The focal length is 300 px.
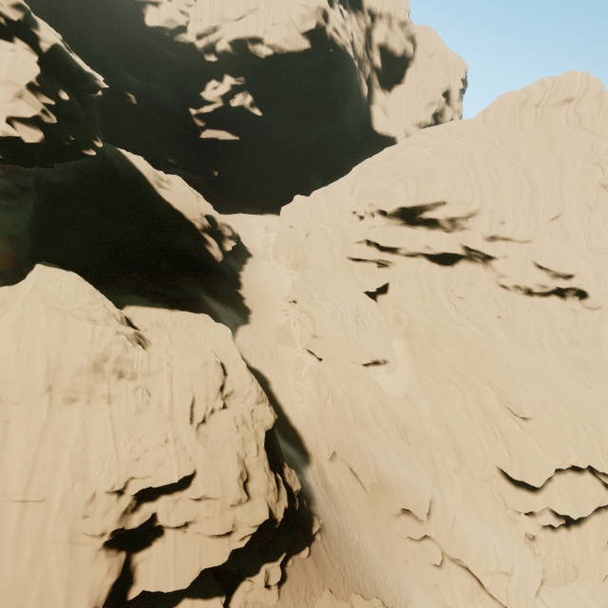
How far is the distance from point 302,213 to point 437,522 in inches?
1533

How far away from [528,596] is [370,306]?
87.5 feet

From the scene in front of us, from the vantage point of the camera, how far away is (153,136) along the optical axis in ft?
165

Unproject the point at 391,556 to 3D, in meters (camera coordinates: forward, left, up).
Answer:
(22.72, -6.57, -18.85)

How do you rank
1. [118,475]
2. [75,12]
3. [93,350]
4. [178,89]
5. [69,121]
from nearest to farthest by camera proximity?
[118,475], [93,350], [69,121], [75,12], [178,89]

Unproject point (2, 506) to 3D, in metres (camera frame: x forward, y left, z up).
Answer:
(11.11, 11.02, -7.41)

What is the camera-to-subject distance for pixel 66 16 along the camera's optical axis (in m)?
40.2

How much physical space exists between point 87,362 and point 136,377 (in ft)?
7.63

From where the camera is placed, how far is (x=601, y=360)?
2830 cm

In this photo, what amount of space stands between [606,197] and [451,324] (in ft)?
66.4

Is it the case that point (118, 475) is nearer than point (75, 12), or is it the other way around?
point (118, 475)

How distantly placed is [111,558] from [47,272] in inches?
570

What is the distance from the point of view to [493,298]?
32.6 meters

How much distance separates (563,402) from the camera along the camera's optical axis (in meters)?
26.6

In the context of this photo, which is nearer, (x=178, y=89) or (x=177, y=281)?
(x=177, y=281)

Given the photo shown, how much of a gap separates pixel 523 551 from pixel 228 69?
74.0 m

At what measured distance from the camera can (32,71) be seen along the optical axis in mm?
16688

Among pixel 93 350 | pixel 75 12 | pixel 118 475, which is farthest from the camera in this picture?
pixel 75 12

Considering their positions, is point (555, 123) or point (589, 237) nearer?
point (589, 237)

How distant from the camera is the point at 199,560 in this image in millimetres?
13781

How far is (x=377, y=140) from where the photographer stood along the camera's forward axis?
79.9m

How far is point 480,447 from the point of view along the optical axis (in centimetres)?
2570

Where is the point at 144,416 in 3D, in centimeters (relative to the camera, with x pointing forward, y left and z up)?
(1464, 766, -542)
